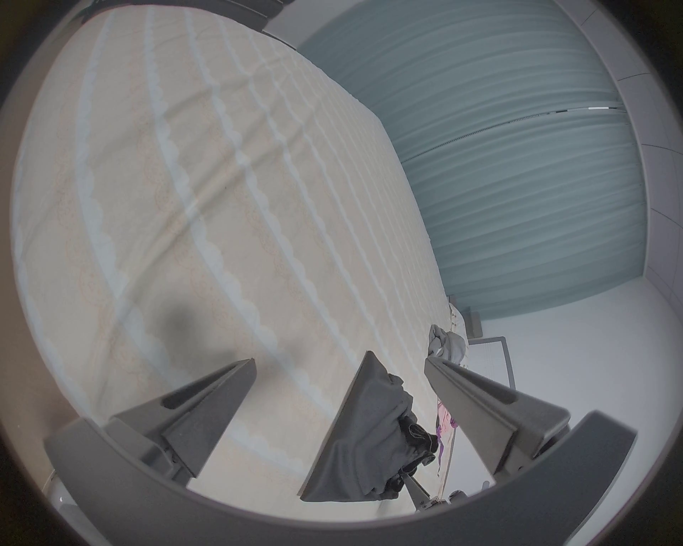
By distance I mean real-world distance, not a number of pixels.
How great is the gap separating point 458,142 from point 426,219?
66.9 centimetres

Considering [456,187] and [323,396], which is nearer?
[323,396]

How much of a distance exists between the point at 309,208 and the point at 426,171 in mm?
1433

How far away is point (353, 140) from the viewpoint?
45.0cm

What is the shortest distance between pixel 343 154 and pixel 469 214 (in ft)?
4.534

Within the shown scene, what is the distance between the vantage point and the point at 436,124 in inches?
41.47

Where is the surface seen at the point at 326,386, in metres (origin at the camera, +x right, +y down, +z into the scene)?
(-0.017, 0.134, 0.197)

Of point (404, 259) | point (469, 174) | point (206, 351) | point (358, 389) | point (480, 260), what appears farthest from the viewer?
point (480, 260)

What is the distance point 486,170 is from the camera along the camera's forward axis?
1.048 metres

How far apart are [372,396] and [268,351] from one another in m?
0.177

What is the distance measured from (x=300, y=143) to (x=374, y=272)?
0.853 feet

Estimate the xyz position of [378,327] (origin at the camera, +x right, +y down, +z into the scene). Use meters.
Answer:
(0.068, 0.098, 0.323)

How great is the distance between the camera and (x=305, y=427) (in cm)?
15.8

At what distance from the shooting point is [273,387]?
14.7 centimetres

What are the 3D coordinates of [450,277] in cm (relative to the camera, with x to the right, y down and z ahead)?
(102.8, 4.0, 158.2)

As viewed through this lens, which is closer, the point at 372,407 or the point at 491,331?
the point at 372,407

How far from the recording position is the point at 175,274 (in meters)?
0.106

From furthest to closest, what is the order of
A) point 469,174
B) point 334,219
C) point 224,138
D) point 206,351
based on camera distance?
point 469,174 → point 334,219 → point 224,138 → point 206,351

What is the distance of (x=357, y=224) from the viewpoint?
1.112ft

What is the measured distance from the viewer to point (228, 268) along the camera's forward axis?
14.1 cm

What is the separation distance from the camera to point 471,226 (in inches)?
51.05

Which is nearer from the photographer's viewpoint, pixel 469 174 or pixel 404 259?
pixel 404 259

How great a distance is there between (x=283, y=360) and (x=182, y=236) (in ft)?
0.456
